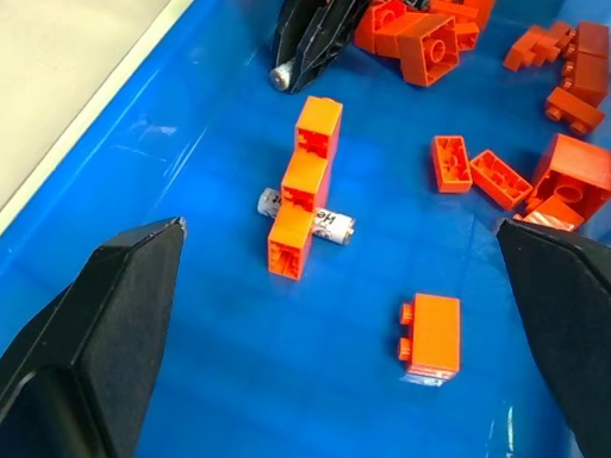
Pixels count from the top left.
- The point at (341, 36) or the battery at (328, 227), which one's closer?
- The battery at (328, 227)
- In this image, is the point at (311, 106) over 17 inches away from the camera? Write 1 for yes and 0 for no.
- 0
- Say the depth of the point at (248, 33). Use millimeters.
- 271 millimeters
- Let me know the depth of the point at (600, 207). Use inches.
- 8.4 inches
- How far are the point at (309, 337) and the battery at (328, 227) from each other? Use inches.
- 1.9 inches
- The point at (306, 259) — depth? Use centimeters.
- 21.8 centimeters
